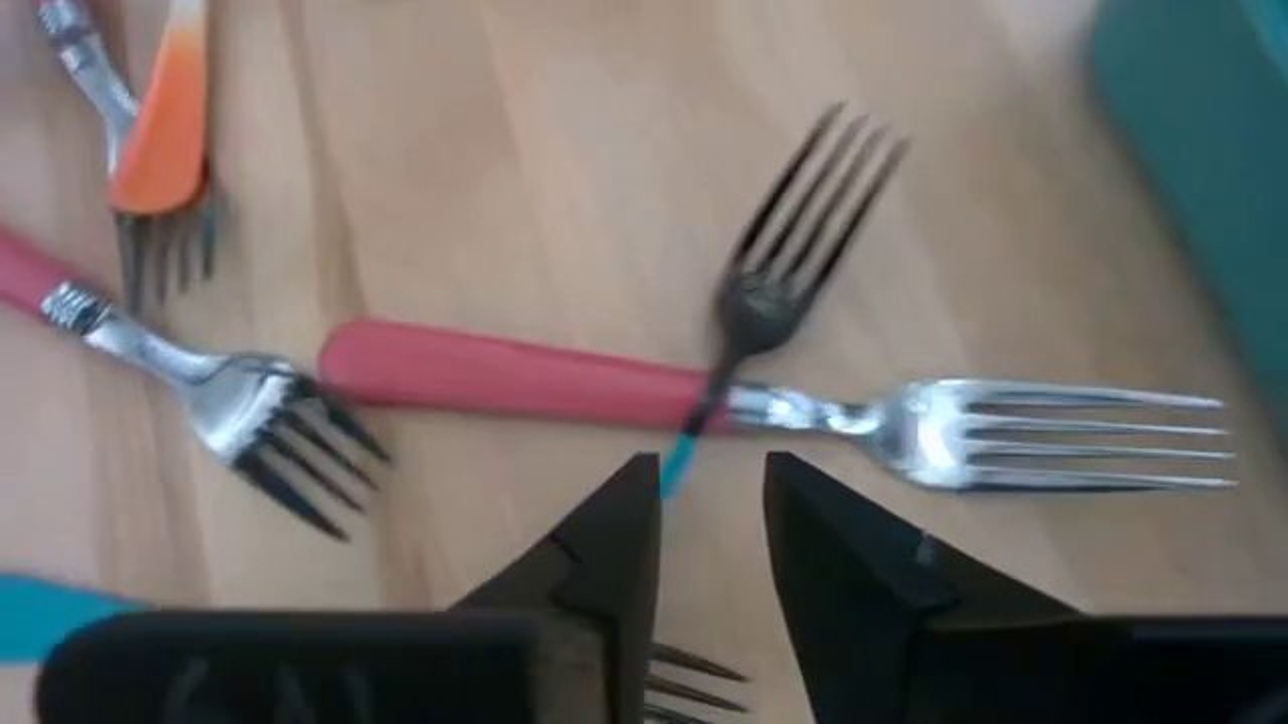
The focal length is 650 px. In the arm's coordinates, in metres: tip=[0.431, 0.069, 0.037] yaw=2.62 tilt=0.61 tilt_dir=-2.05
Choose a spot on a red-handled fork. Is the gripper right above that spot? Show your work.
Red-handled fork: at (958, 435)
Spot straight below the gripper: (702, 487)
Offset right in the picture ≈ 0.059 m
Offset up in the picture ≈ 0.012 m
Picture right, in the arm's axes = (cos(yaw), sin(yaw)) = (cos(2.62), sin(2.62)) = (-0.867, 0.498)
Picture up, in the arm's axes = (-sin(yaw), cos(yaw)) = (-0.498, -0.867)
Move = offset right · picture right + offset up · picture up = 0.059 · (-0.867, 0.498) + 0.012 · (-0.498, -0.867) = (-0.057, 0.019) m
Goal = tip + move = (0.431, 0.069) + (-0.057, 0.019) = (0.374, 0.088) m
Distance to move = √((-0.057)² + 0.019²) = 0.060 m
Lined up (within 0.02 m)? 0.060 ≥ 0.02, so no
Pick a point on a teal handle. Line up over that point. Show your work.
Teal handle: at (47, 610)
Spot straight below the gripper: (702, 487)
Offset right in the picture ≈ -0.142 m
Offset up in the picture ≈ -0.026 m
Picture right, in the arm's axes = (cos(yaw), sin(yaw)) = (cos(2.62), sin(2.62)) = (-0.867, 0.498)
Picture up, in the arm's axes = (-sin(yaw), cos(yaw)) = (-0.498, -0.867)
Move = offset right · picture right + offset up · picture up = -0.142 · (-0.867, 0.498) + (-0.026) · (-0.498, -0.867) = (0.136, -0.048) m
Goal = tip + move = (0.431, 0.069) + (0.136, -0.048) = (0.567, 0.021) m
Distance to move = √(0.136² + (-0.048)²) = 0.144 m
Lined up to begin with (within 0.02 m)? 0.144 ≥ 0.02, so no
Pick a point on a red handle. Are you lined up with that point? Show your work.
Red handle: at (391, 363)
Spot straight below the gripper: (702, 487)
Offset right in the picture ≈ -0.071 m
Offset up in the picture ≈ 0.029 m
Picture right, in the arm's axes = (cos(yaw), sin(yaw)) = (cos(2.62), sin(2.62)) = (-0.867, 0.498)
Picture up, in the arm's axes = (-sin(yaw), cos(yaw)) = (-0.498, -0.867)
Move = offset right · picture right + offset up · picture up = -0.071 · (-0.867, 0.498) + 0.029 · (-0.498, -0.867) = (0.047, -0.061) m
Goal = tip + move = (0.431, 0.069) + (0.047, -0.061) = (0.478, 0.008) m
Distance to move = √(0.047² + (-0.061)²) = 0.077 m
Lined up (within 0.02 m)? 0.077 ≥ 0.02, so no
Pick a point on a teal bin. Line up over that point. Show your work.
Teal bin: at (1188, 53)
Spot straight below the gripper: (702, 487)
Offset right in the picture ≈ 0.104 m
Offset up in the picture ≈ 0.088 m
Picture right, in the arm's axes = (cos(yaw), sin(yaw)) = (cos(2.62), sin(2.62)) = (-0.867, 0.498)
Picture up, in the arm's axes = (-sin(yaw), cos(yaw)) = (-0.498, -0.867)
Move = offset right · picture right + offset up · picture up = 0.104 · (-0.867, 0.498) + 0.088 · (-0.498, -0.867) = (-0.134, -0.025) m
Goal = tip + move = (0.431, 0.069) + (-0.134, -0.025) = (0.297, 0.044) m
Distance to move = √((-0.134)² + (-0.025)²) = 0.136 m
Lined up to begin with (within 0.02 m)? 0.136 ≥ 0.02, so no
